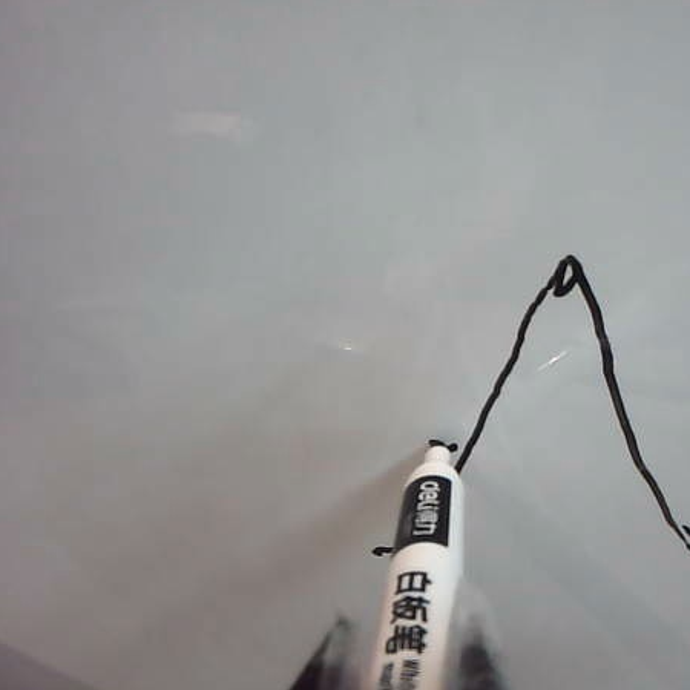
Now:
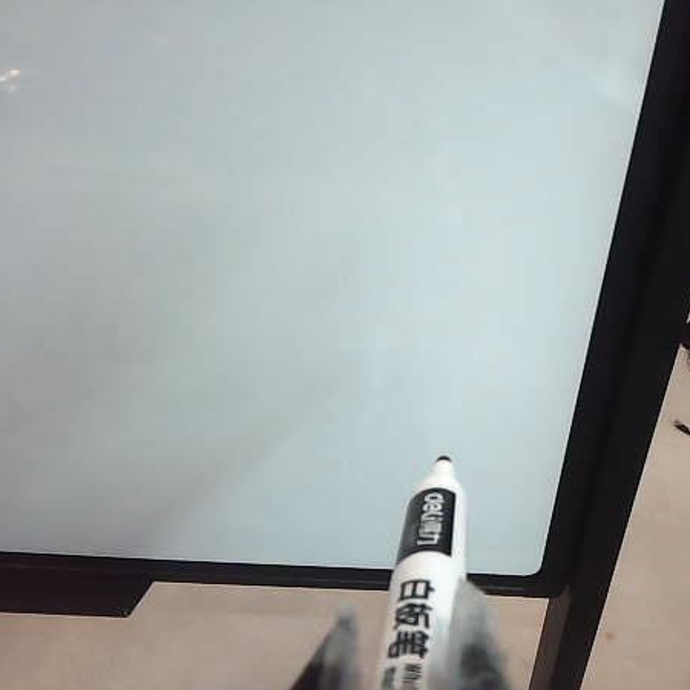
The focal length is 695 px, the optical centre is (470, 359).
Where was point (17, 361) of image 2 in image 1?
out of view
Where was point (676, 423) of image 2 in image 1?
out of view
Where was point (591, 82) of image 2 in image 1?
out of view
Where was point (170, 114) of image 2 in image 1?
out of view
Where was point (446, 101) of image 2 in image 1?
out of view
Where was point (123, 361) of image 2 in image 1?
out of view
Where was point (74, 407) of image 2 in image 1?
out of view
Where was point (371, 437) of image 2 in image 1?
out of view
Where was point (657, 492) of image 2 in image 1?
out of view
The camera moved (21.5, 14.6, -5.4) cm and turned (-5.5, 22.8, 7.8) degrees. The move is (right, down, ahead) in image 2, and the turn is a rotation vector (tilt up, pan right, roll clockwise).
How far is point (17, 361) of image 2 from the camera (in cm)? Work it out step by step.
In image 1: out of view, so can't triangulate
Estimated depth ~ 30.7 cm
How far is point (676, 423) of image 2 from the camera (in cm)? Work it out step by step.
In image 1: out of view, so can't triangulate
Estimated depth ~ 171.9 cm
